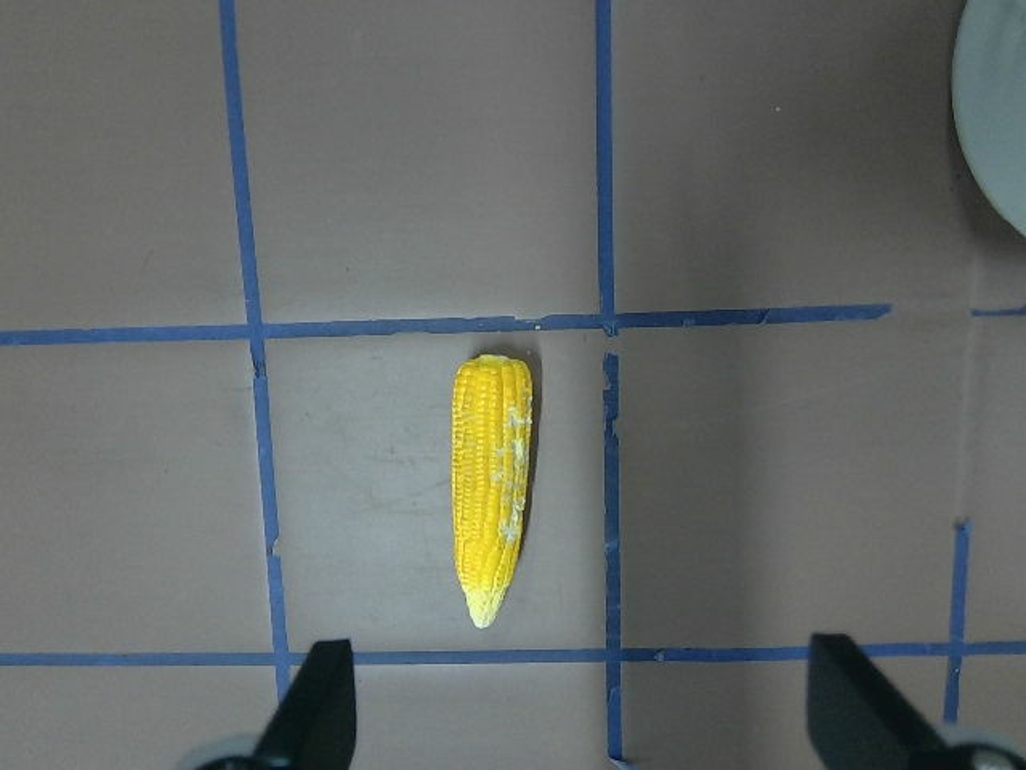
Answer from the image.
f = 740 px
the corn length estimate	183 millimeters
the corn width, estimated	48 millimeters
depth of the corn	460 millimeters
